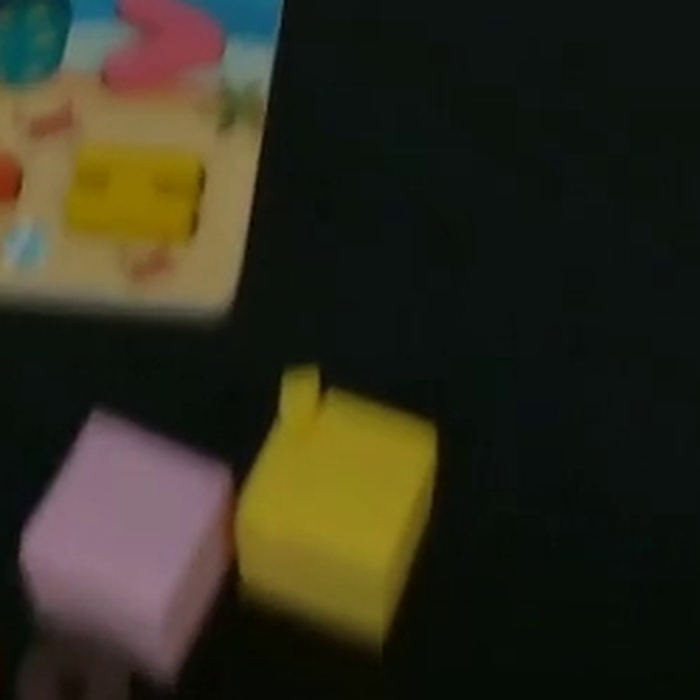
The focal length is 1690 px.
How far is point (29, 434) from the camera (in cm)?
43.8
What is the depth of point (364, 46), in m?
0.502
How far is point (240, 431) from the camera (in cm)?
43.6
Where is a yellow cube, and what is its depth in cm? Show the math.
Pixel: (335, 496)
Edges: (251, 472), (420, 535)
Apparent size = √((420 - 251)² + (535 - 472)²) = 180 px
Physical size ≈ 4.2 cm
Depth = focal length · physical size / apparent size = 1690 · 4.2 / 180 = 39.4 cm
